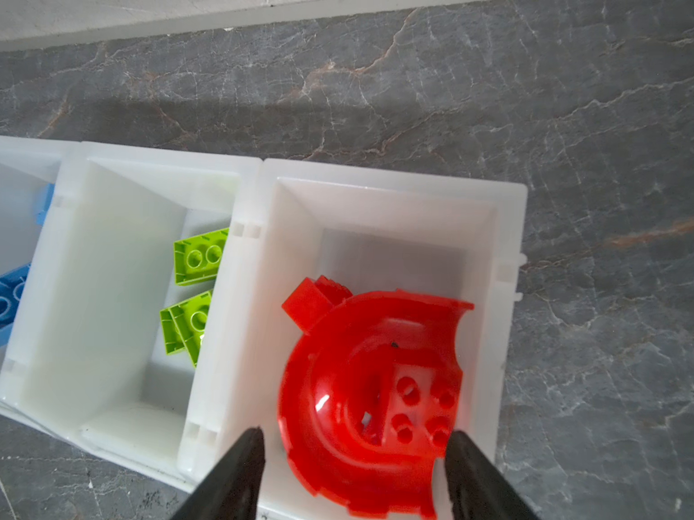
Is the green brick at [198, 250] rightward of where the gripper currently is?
No
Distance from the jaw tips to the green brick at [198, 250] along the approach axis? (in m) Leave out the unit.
0.144
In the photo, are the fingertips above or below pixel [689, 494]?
Above
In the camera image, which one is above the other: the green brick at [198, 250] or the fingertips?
The green brick at [198, 250]
